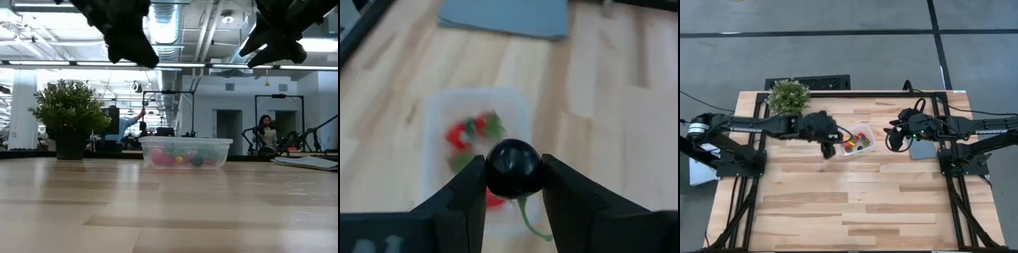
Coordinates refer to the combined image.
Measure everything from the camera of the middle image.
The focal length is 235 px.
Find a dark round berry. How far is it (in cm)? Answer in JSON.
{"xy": [512, 168], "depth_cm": 9.2}
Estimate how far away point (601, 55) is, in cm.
40.8
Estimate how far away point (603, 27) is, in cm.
44.5
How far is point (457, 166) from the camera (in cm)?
28.1
